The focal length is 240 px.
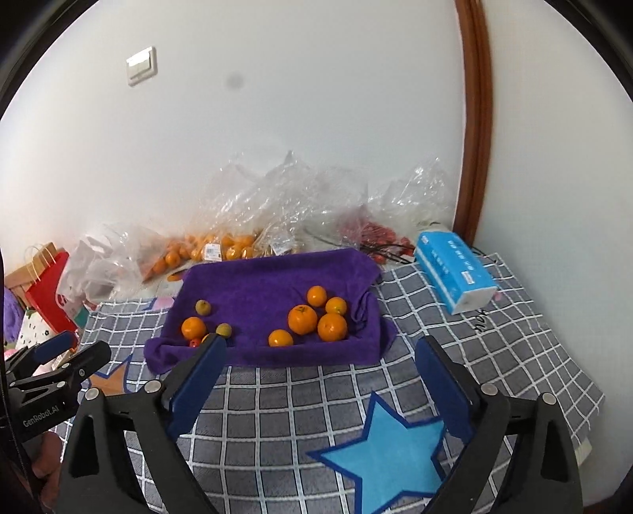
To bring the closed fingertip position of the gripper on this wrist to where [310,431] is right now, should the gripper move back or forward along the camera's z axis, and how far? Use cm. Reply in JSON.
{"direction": "forward", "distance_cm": 10.6}

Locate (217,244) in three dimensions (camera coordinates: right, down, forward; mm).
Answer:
(-225, -55, 497)

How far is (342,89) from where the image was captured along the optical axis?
0.41 m

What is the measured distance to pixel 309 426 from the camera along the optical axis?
24.1cm

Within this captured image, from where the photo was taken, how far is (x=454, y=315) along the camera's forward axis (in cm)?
34.4

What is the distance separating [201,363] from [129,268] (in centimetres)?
51.6

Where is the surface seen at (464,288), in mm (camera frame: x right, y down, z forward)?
(211, 28, 314)

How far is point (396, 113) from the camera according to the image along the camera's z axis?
451 millimetres

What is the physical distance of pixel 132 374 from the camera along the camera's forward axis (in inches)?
11.06

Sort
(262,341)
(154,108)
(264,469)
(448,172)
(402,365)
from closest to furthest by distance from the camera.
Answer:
(264,469), (402,365), (262,341), (154,108), (448,172)

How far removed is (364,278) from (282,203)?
0.22 metres

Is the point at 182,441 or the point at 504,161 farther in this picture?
the point at 504,161

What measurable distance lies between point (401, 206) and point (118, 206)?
758mm

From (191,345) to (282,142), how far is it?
1.436 feet

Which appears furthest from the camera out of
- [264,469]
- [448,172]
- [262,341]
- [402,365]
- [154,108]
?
[448,172]

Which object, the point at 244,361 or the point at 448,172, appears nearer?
the point at 244,361

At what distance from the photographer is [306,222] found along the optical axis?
1.463 feet

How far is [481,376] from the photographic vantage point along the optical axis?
253 mm

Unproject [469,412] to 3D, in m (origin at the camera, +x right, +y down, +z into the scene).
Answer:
(0.048, 0.047, 0.058)

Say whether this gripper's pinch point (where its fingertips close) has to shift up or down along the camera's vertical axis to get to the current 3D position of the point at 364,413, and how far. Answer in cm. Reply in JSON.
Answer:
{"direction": "down", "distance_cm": 13.4}

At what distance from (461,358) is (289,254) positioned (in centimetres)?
34.5

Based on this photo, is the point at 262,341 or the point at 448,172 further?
the point at 448,172

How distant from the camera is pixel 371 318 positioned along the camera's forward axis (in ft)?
1.07

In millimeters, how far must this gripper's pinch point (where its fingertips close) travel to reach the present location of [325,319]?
200

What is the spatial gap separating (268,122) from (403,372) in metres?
0.53

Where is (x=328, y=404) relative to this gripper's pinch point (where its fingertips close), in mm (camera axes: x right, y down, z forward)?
(8, 126, 133)

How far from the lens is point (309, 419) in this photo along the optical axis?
9.78 inches
